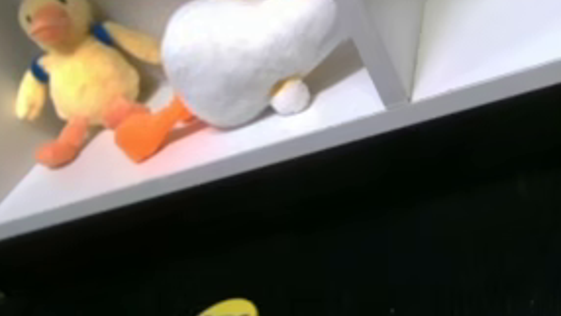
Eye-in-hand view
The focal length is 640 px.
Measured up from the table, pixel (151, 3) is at 14.9 cm.
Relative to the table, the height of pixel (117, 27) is 14.6 cm.
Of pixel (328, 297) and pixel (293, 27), pixel (328, 297) is lower.
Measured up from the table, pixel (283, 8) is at 14.4 cm.
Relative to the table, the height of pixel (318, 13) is 13.6 cm.
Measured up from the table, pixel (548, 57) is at 8.8 cm.
